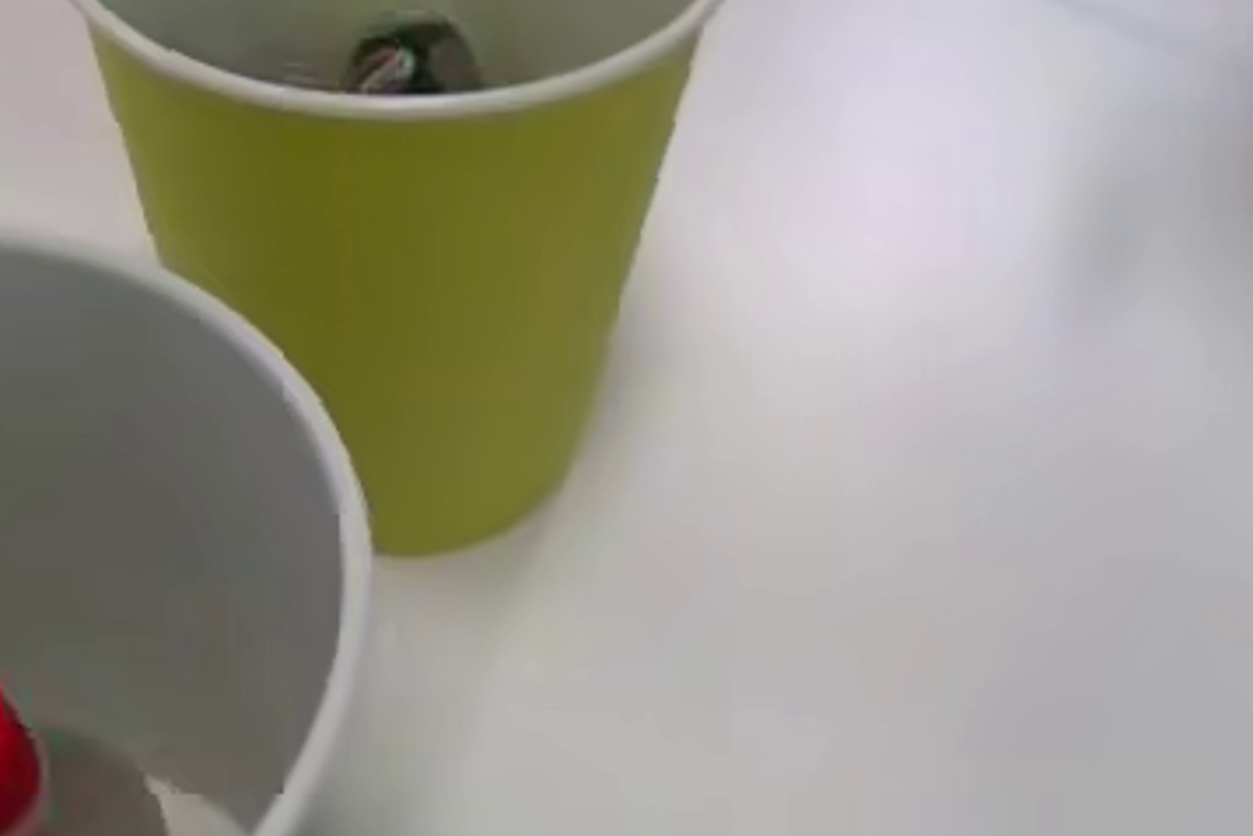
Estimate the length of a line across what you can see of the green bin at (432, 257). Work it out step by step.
True span ≈ 18.1 cm
Edges: (88, 30), (647, 213)
Span in the image = √((647 - 88)² + (213 - 30)²) = 588 px
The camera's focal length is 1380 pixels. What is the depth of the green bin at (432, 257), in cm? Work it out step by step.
Depth = focal length · true span / span in the image = 1380 · 18.1 / 588 = 42.5 cm
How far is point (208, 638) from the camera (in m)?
0.40
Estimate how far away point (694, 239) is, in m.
0.66
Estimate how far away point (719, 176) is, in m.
0.69
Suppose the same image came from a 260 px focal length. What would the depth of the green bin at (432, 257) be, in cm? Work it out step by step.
Depth = focal length · true span / span in the image = 260 · 18.1 / 588 = 8.0 cm
